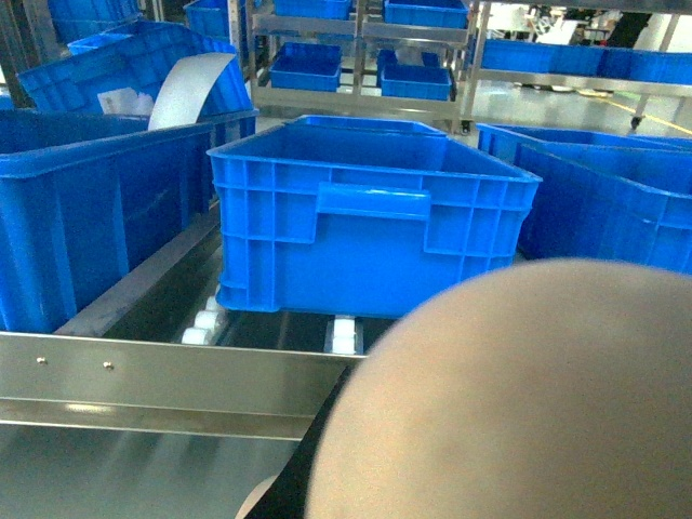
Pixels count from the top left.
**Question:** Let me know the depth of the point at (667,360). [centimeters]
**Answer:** About 6.2 cm

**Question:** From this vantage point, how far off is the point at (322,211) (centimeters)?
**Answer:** About 39.2 cm

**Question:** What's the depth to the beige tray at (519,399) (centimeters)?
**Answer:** About 6.0 cm

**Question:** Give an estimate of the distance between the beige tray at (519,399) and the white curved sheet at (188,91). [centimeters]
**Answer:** About 77.0 cm

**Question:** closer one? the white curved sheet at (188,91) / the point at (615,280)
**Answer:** The point at (615,280)

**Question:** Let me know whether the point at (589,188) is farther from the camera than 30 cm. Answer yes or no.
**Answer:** Yes

